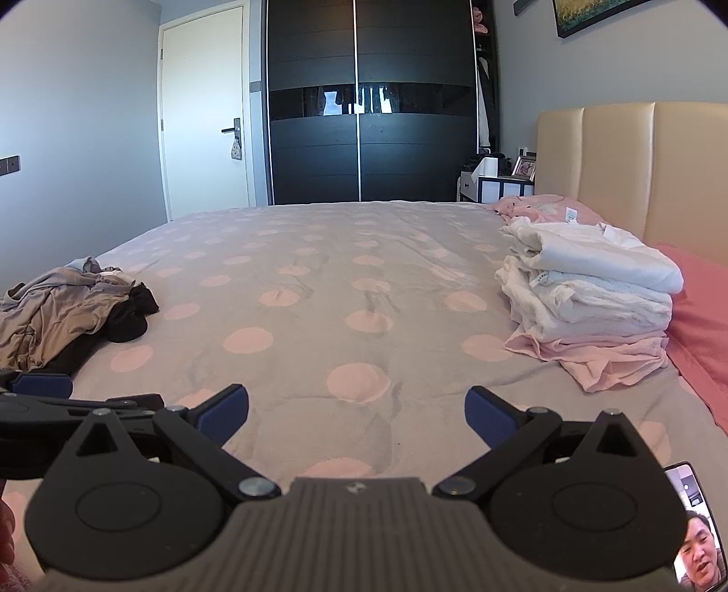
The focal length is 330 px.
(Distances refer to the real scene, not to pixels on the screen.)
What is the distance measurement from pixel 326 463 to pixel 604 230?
2.031 feet

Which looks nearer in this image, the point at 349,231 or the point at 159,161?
the point at 349,231

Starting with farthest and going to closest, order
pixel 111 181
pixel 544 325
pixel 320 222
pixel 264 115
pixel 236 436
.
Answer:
pixel 264 115
pixel 111 181
pixel 320 222
pixel 544 325
pixel 236 436

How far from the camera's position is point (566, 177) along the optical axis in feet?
4.137

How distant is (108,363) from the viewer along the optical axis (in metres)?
0.406

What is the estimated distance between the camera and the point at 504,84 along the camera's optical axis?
6.463 feet

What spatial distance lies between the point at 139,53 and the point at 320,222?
2.368 metres

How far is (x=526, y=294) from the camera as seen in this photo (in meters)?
0.424

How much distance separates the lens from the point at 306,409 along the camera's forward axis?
0.343m

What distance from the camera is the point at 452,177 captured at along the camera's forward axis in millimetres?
2379

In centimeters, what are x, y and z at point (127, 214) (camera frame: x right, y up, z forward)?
(-169.6, 67.6, 203.0)

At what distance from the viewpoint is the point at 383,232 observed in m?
1.047

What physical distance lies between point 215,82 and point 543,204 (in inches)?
97.82

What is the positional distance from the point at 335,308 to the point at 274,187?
2255 millimetres

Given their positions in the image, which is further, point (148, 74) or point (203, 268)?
point (148, 74)

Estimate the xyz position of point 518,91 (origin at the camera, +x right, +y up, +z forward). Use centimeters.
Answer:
(107.5, 144.1, 178.1)

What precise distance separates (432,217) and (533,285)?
0.907 metres

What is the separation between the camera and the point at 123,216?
200.2 centimetres

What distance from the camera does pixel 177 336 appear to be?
47.6 cm

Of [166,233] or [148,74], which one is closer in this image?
[166,233]

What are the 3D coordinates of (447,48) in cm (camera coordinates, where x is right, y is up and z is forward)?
(66.7, 193.8, 196.3)

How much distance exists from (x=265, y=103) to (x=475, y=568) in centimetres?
278.8

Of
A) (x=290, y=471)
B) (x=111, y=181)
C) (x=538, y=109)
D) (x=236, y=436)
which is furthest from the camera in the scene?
(x=111, y=181)
